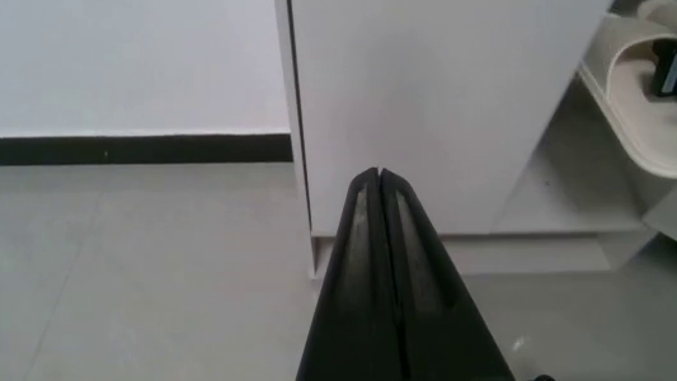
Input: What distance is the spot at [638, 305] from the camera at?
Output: The spot at [638, 305] sits about 23.5 inches away.
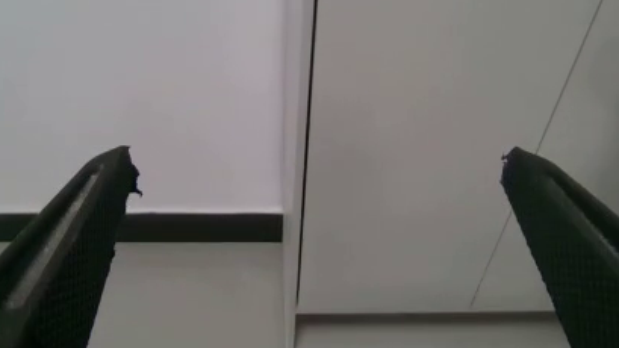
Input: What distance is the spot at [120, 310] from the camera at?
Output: The spot at [120, 310] sits about 29.2 inches away.
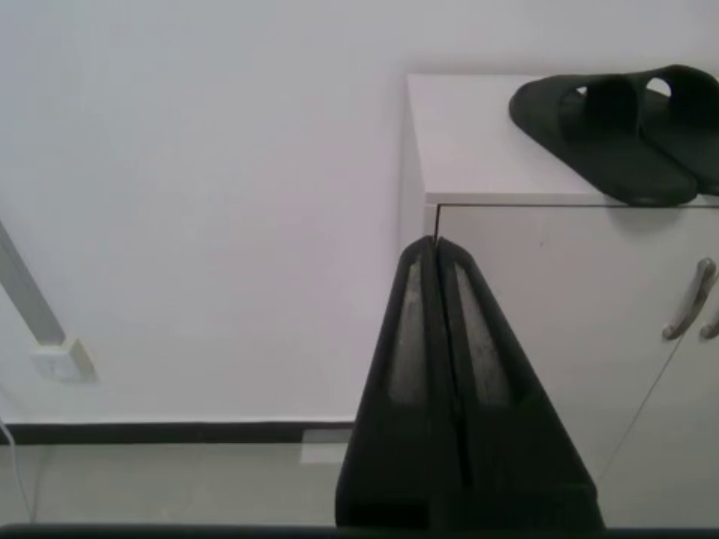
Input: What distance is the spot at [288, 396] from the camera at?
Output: The spot at [288, 396] sits about 33.5 inches away.
